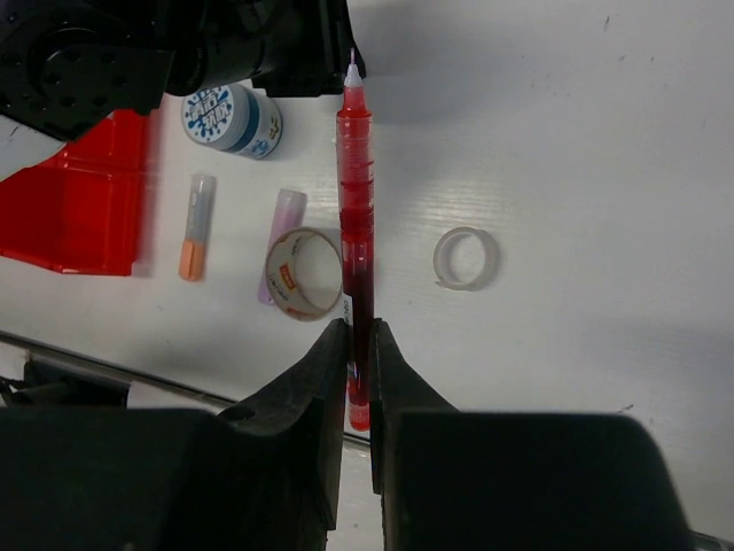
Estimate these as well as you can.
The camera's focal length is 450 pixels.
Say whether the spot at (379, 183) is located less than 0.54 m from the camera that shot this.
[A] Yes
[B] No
A
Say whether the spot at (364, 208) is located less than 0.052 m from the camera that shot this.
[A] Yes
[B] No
B
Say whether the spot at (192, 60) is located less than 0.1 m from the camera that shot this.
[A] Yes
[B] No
B
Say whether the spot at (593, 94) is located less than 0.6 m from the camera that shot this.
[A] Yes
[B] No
A
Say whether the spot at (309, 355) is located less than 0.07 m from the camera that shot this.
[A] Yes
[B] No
B
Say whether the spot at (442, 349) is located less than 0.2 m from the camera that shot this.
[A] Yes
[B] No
B
